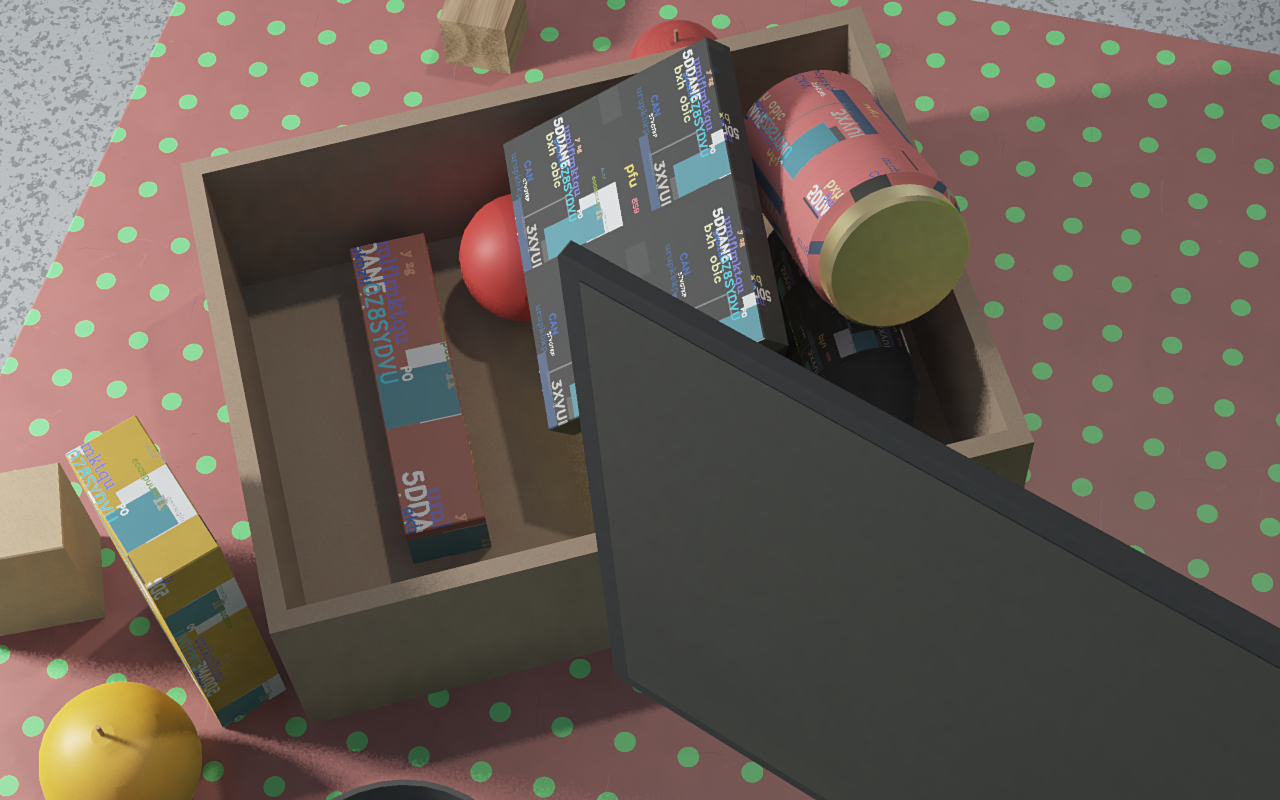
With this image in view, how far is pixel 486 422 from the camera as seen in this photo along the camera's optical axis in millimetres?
1311

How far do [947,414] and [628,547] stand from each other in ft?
1.26

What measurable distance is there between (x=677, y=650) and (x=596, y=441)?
16.5 cm

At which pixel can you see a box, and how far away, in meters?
(646,205), 1.211 meters

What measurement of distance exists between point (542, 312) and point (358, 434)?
0.474ft

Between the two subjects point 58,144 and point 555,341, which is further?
point 58,144

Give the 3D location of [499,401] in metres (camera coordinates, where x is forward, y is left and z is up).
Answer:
(1.318, 0.082, -0.001)

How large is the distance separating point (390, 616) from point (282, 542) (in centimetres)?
9.6

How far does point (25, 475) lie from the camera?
1.21 m

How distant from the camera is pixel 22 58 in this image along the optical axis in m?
2.47

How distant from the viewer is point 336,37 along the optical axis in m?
1.47

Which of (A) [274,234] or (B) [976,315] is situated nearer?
(B) [976,315]

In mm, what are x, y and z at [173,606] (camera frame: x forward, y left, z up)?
(1099, 228, -101)

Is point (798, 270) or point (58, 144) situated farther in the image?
point (58, 144)

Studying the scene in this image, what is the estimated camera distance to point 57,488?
1.20 meters

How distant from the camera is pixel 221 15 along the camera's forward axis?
147.8 cm

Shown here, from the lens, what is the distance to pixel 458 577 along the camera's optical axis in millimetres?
1132

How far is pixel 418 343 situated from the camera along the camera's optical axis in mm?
1296
